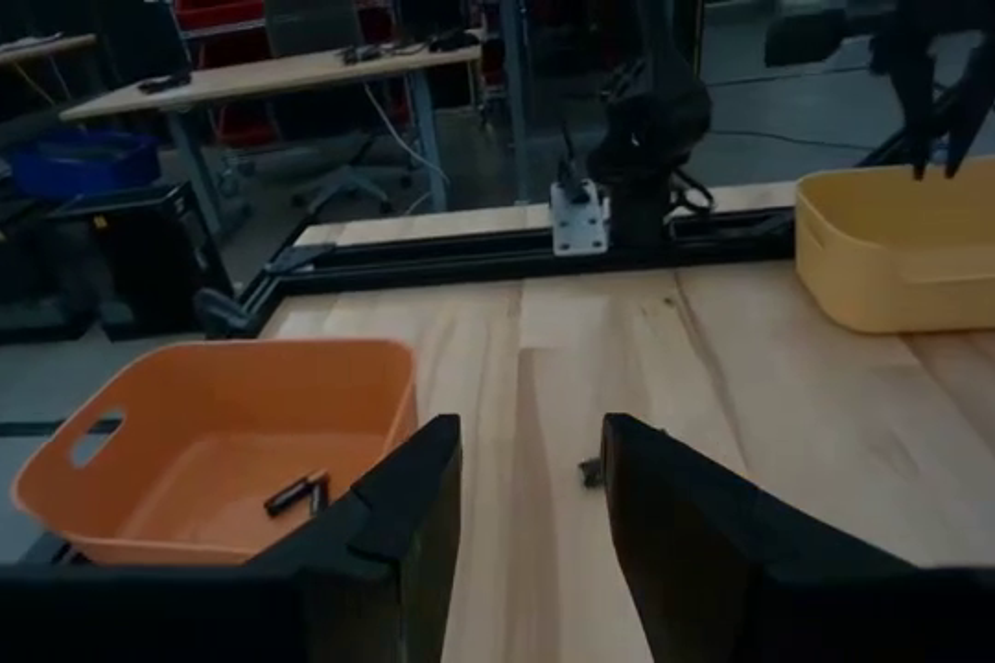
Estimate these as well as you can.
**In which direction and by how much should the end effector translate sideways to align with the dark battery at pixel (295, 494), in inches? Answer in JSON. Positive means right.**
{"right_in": -4.8}

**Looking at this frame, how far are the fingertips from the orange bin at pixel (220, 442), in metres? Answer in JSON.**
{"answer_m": 0.376}

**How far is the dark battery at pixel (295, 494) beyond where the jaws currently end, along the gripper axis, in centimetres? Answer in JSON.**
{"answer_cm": 21.9}

